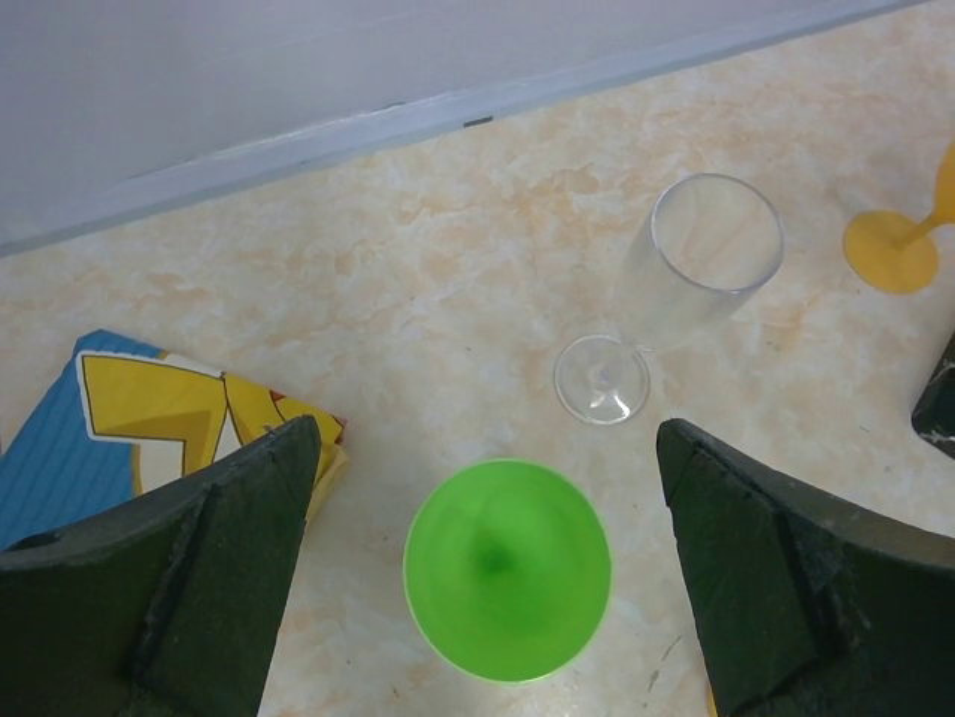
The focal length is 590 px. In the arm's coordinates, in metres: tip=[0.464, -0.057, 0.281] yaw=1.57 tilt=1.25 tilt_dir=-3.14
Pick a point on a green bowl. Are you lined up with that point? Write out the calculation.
Green bowl: at (505, 551)
Going straight down, the gripper lands at: (494, 496)
Offset right in the image ≈ 0.005 m
Offset up in the image ≈ -0.021 m
Image right, in the arm's axes = (cos(yaw), sin(yaw)) = (cos(1.57), sin(1.57)) = (0.001, 1.000)
Image up, in the arm's axes = (-sin(yaw), cos(yaw)) = (-1.000, 0.001)
Move = offset right · image right + offset up · image up = 0.005 · (0.001, 1.000) + (-0.021) · (-1.000, 0.001) = (0.021, 0.005) m
New position = tip + move = (0.464, -0.057) + (0.021, 0.005) = (0.485, -0.052) m
Distance to move = √(0.021² + 0.005²) = 0.022 m
Lined up (within 0.02 m)? 0.022 ≥ 0.02, so no
